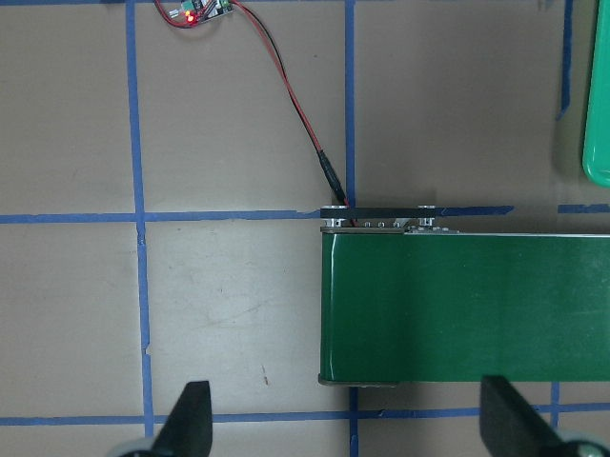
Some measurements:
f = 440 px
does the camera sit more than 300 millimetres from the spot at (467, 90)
Yes
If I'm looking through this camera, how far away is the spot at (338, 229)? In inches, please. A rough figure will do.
17 inches
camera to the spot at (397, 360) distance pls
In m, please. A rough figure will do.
0.44 metres
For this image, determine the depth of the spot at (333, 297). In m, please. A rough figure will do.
0.44 metres
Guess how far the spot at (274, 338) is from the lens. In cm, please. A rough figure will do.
51 centimetres
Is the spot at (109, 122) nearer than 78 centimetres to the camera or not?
Yes
